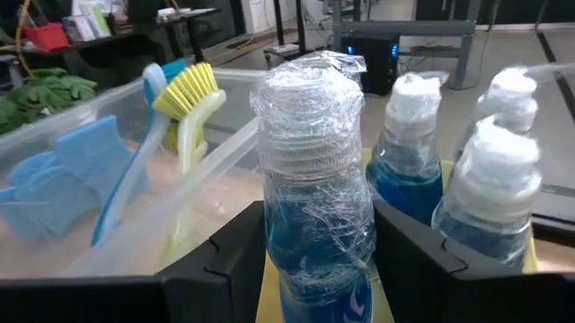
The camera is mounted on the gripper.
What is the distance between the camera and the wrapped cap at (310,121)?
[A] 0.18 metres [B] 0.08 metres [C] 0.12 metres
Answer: B
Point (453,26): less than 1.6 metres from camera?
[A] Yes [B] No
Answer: B
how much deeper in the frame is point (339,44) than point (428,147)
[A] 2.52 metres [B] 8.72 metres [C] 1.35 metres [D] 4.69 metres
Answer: A
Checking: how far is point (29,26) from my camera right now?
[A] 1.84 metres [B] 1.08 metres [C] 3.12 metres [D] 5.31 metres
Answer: A
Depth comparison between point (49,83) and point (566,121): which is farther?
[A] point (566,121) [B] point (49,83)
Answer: A
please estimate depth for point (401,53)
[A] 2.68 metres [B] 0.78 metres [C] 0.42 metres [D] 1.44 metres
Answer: A
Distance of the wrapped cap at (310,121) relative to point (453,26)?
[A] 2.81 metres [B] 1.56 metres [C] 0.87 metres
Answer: A
